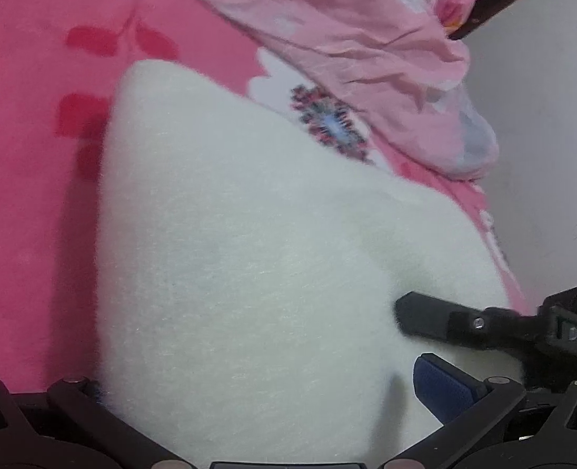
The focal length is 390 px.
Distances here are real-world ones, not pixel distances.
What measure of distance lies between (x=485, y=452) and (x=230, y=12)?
46.9 centimetres

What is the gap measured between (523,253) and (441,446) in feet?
5.339

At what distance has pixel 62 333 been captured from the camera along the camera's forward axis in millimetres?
137

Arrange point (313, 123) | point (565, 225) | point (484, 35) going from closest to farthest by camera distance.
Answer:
point (313, 123) → point (565, 225) → point (484, 35)

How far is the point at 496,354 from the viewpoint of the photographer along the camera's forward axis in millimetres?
169

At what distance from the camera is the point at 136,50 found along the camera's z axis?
0.281 meters

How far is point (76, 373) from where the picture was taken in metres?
0.132

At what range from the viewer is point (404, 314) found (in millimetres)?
174

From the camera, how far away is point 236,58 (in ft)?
1.259

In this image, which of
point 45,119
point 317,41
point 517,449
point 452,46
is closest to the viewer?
point 517,449

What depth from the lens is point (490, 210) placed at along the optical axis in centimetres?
154.8

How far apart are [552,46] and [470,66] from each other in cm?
45.2

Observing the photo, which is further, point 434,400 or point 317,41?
point 317,41

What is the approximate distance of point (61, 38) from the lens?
0.730 feet

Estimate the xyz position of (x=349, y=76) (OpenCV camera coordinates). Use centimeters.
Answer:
(8.3, -21.7, 51.1)

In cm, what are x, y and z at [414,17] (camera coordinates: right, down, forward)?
(20.1, -35.5, 55.0)

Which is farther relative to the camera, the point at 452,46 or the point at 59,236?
the point at 452,46

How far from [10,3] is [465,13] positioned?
0.958 metres

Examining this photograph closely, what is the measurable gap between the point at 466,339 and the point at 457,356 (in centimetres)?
1.2

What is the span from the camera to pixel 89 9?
26.1cm

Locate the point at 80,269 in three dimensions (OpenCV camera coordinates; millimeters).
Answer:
(-92, 14, 158)

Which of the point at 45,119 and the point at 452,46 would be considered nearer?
the point at 45,119
